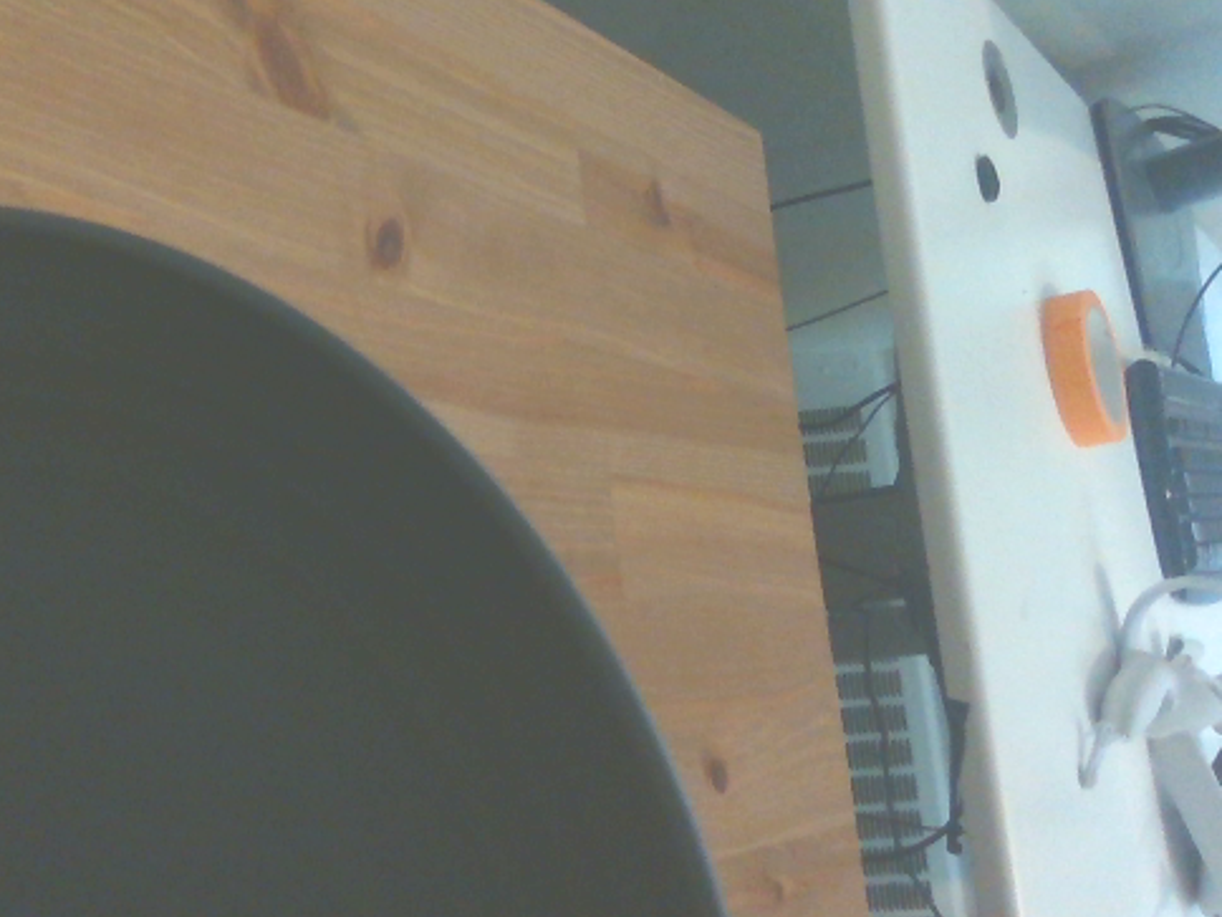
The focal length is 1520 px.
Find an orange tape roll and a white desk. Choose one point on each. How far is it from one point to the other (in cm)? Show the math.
Orange tape roll: pixel (1079, 365), depth ~ 86.5 cm
White desk: pixel (970, 402), depth ~ 75.7 cm
Offset in the image plane ~ 10.2 cm
Depth offset = 86.5 - 75.7 = 10.8 cm
Total distance = sqrt(offset in the image plane**2 + depth offset**2) = sqrt(10.2**2 + 10.8**2) = 14.9 cm
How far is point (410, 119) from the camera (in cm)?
46.9
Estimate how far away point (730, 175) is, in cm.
64.8
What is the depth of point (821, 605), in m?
0.629
